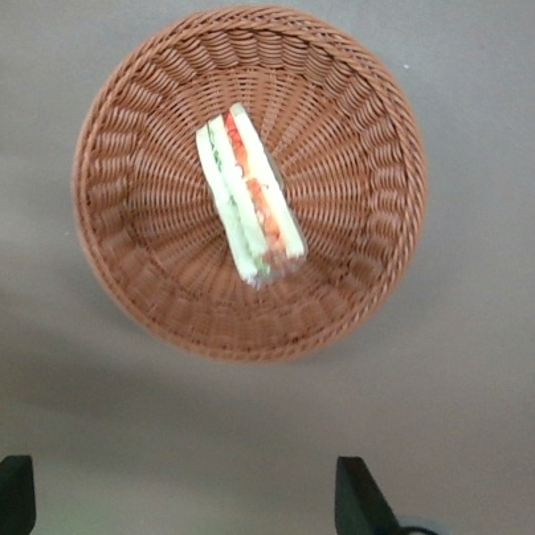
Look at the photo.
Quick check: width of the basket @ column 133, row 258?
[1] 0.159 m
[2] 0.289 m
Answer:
[2]
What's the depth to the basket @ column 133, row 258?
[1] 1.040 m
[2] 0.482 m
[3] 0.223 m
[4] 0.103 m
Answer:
[2]
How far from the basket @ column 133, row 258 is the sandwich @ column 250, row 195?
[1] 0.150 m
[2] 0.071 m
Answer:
[1]
